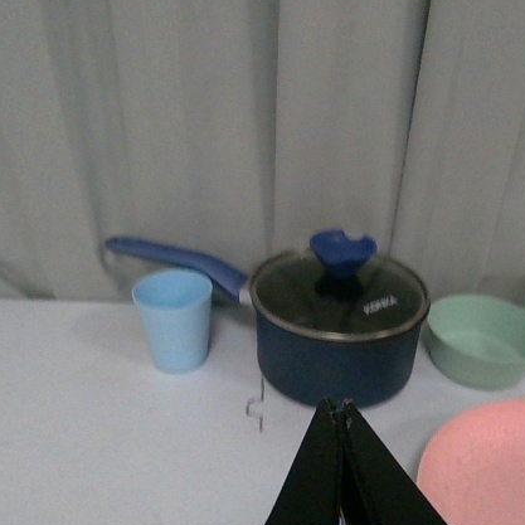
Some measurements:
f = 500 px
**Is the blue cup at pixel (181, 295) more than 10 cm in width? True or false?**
False.

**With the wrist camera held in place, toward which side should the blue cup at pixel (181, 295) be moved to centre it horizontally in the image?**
Right.

